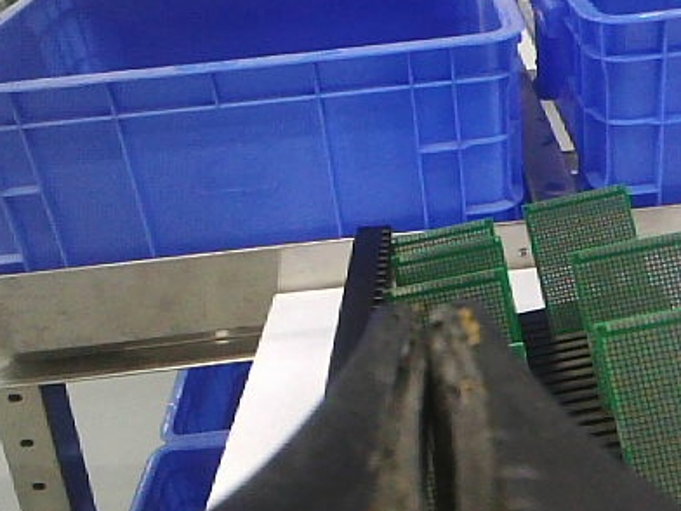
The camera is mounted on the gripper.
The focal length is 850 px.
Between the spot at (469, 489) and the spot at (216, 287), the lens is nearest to the spot at (469, 489).
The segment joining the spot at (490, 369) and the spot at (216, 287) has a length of 56.5cm.
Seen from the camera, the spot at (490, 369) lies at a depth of 10.1cm.
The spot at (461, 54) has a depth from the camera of 55.3cm.
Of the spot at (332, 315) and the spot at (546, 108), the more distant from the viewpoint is the spot at (546, 108).
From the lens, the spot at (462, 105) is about 57.5cm away.
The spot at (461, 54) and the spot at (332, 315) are 20.0cm apart.
